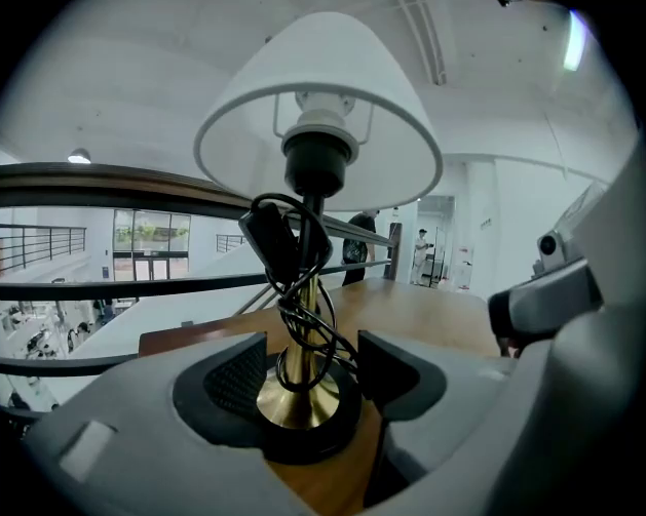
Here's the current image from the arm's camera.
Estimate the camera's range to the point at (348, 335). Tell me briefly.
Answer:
Maybe 0.29 m.
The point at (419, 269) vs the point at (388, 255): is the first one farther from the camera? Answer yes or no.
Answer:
yes
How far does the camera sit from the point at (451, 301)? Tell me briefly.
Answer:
Looks like 0.52 m.
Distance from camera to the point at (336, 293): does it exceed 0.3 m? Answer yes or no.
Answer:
yes
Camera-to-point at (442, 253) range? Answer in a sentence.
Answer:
The camera is 3.68 m from the point at (442, 253).
